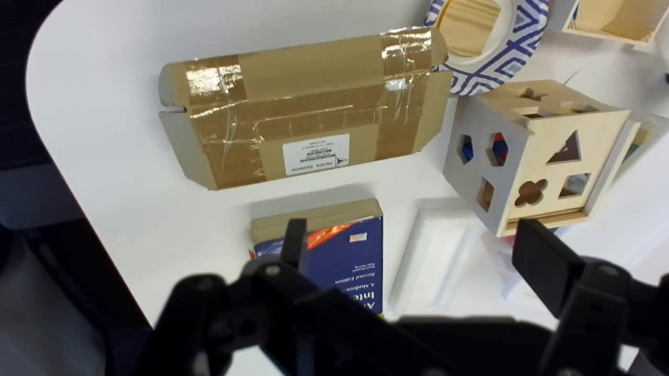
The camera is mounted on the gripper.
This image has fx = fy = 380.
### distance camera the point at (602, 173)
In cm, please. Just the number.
47.5

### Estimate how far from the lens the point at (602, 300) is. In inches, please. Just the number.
3.7

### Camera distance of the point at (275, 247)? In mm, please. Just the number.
523

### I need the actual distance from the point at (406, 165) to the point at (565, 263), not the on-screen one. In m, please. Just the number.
0.436

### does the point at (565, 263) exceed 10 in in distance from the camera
No

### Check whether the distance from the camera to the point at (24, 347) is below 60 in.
Yes

